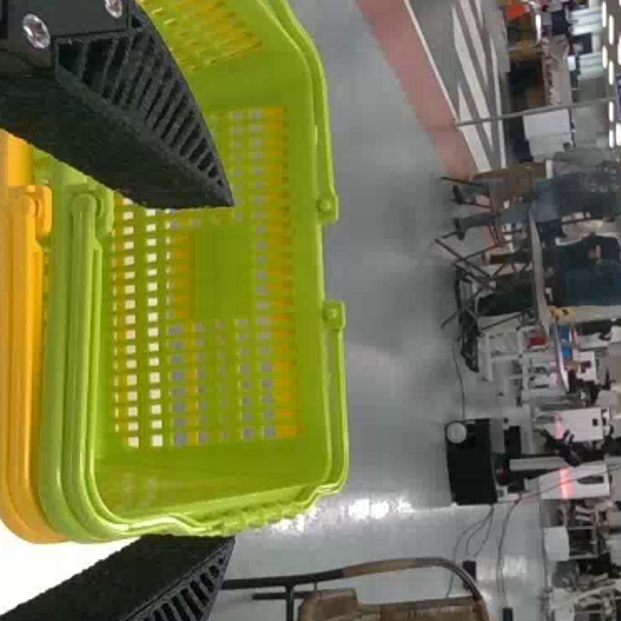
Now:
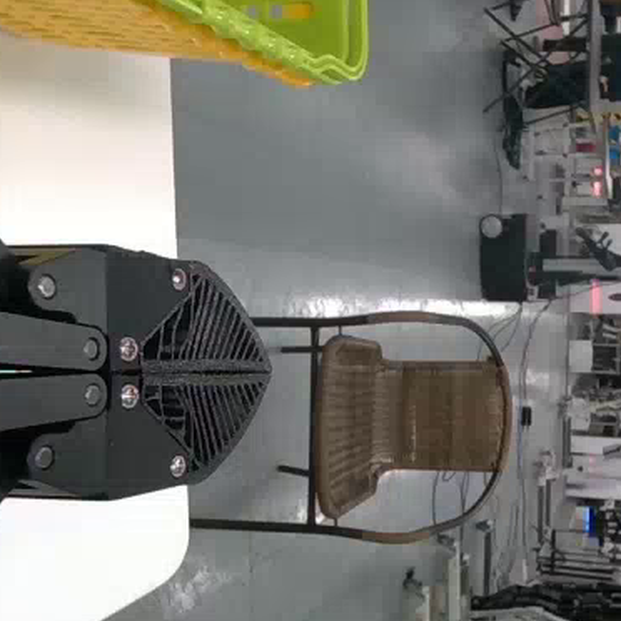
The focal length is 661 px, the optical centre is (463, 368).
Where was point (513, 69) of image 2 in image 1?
[465, 285]
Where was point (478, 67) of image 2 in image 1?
[432, 288]
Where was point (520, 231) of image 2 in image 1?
[484, 435]
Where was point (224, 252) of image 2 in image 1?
hidden
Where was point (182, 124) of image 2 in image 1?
hidden
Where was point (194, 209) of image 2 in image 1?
hidden
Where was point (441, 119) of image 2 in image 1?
[402, 340]
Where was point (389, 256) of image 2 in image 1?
[359, 478]
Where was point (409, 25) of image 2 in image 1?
[368, 265]
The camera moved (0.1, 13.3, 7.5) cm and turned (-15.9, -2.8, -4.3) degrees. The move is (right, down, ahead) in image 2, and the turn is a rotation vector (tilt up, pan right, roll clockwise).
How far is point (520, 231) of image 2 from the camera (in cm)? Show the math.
In image 1: (484, 435)
Lens distortion: small
Corrected for the turn = (484, 435) rotated by (15.9, 2.8, 4.3) degrees = (519, 253)
Parallax in y = 253 - 231 = 22 px
Pixels from centre = 253 - 368 = -115 px
Depth = (focal length · move down - pixels from centre · move ahead) / parallax = (661 · 13.3 - (-115) · 7.5) / 22 = (8791.3 - (-862.5)) / 22 = 9653.8 / 22 = 438.8 cm
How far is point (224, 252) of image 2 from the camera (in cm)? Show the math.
In image 1: hidden, so can't triangulate
Estimated depth ≈ 176.7 cm
